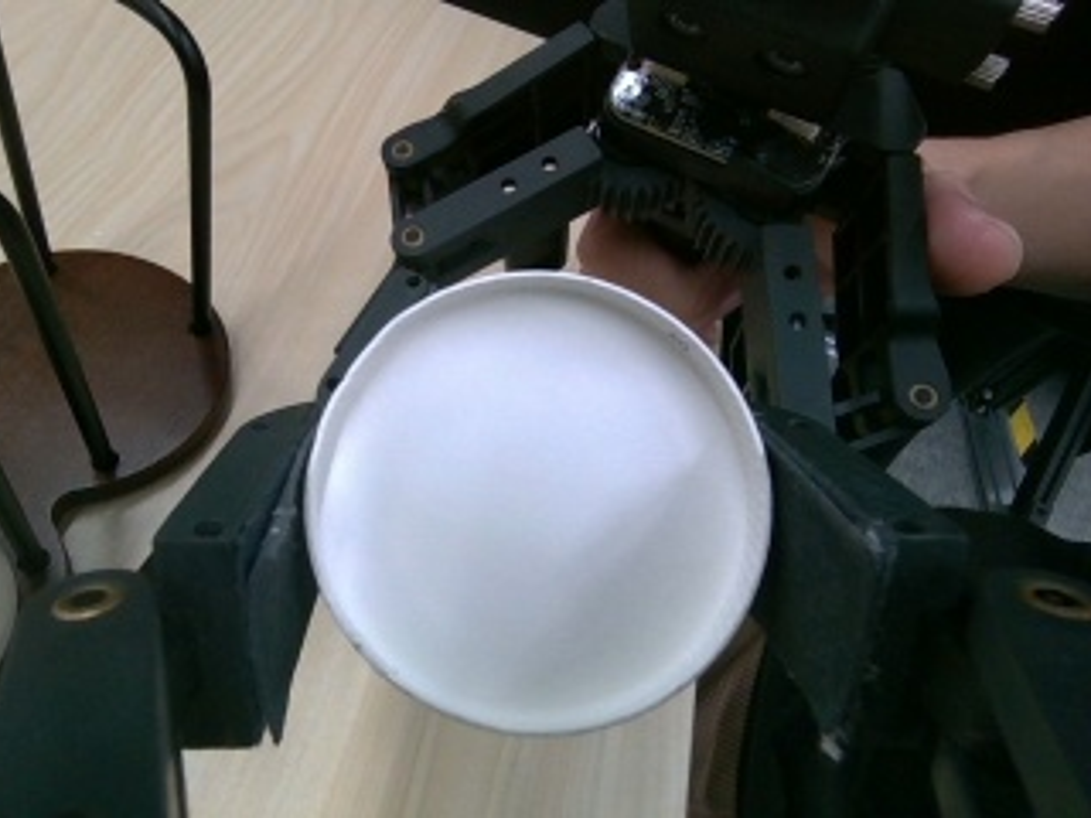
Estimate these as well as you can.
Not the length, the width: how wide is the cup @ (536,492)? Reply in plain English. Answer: Something like 2.0 in.
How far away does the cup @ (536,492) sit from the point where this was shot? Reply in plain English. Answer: I'd say 3.3 in.
